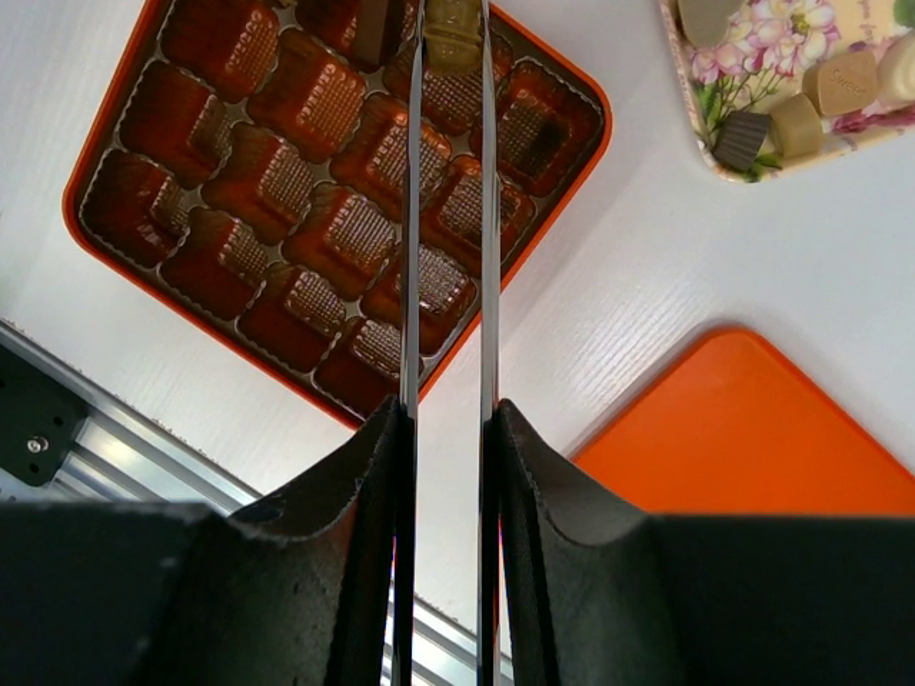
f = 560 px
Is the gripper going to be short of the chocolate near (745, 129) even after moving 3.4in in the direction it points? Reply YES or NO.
YES

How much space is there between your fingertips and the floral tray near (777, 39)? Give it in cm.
~23.0cm

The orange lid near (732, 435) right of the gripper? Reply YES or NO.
YES

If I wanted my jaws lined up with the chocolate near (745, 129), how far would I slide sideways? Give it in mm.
right: 127mm

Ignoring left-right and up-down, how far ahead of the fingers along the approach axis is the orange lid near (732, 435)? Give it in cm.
~7.3cm

